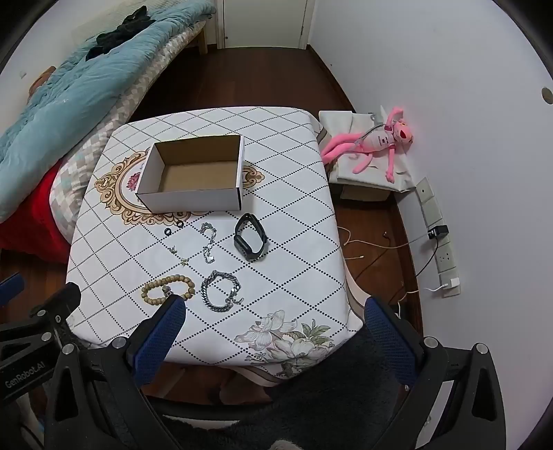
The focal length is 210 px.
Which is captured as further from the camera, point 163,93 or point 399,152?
point 163,93

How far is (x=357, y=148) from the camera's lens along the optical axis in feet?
2.585

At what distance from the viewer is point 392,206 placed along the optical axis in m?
0.875

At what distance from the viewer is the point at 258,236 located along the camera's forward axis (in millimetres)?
361

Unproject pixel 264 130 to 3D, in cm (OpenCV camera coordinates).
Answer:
(-2.4, -24.6, 45.8)

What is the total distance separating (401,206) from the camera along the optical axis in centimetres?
81.8

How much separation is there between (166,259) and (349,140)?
80.7cm

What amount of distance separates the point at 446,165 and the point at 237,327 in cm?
77.4

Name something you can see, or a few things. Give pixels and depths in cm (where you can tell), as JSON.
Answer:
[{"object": "wooden bead bracelet", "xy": [168, 286]}, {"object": "table", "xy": [304, 242], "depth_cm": 36.3}, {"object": "pink plush toy", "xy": [377, 142], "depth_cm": 74.1}, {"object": "thin silver chain", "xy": [208, 248]}, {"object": "empty cardboard box", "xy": [188, 201], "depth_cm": 33.3}, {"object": "black smart band", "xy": [249, 239]}]

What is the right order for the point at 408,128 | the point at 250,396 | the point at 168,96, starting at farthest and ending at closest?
1. the point at 168,96
2. the point at 408,128
3. the point at 250,396

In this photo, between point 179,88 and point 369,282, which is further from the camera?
point 179,88

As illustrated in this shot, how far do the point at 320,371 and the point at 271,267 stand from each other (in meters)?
0.195

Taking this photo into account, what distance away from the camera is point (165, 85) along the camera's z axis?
4.017ft

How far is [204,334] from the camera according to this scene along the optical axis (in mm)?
294

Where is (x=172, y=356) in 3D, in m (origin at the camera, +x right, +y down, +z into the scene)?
(-0.166, 0.195, 0.275)

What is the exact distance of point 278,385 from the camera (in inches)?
13.14

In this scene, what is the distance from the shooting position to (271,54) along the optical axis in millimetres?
1525

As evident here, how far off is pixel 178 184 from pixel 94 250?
0.231m
